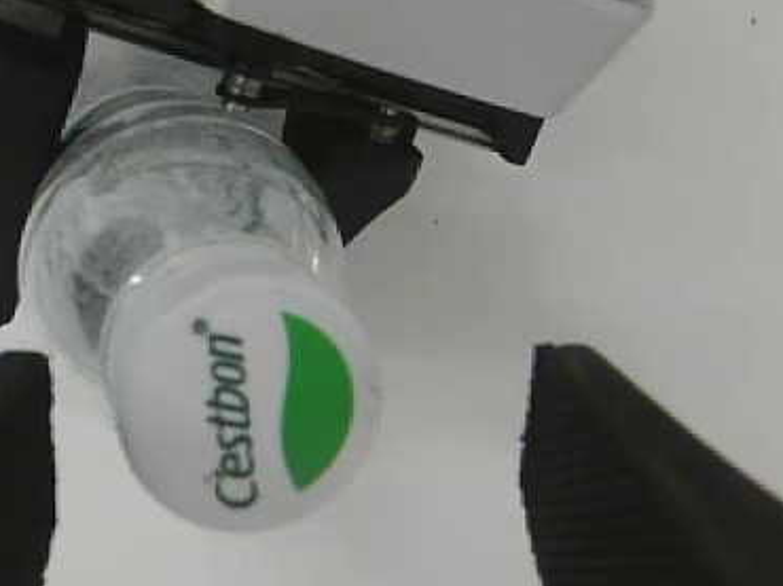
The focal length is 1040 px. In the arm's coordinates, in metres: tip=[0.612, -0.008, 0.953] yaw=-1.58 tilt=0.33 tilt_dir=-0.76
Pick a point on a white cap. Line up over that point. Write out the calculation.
White cap: pixel (244, 413)
Spot straight below the gripper: (298, 425)
Error right in the image ≈ -0.008 m
Error up in the image ≈ 0.006 m
Image right, in the arm's axes = (cos(yaw), sin(yaw)) = (cos(-1.58), sin(-1.58)) = (-0.009, -1.000)
Image up, in the arm's axes = (-sin(yaw), cos(yaw)) = (1.000, -0.009)
Move = error right * image right + error up * image up = -0.008 * (-0.009, -1.000) + 0.006 * (1.000, -0.009) = (0.006, 0.008) m
Target = tip + move = (0.612, -0.008) + (0.006, 0.008) = (0.618, 0.000) m
Length of the move = sqrt(0.006^2 + 0.008^2) = 0.010 m
Lined up already (within 0.02 m)? 0.010 < 0.02, so yes
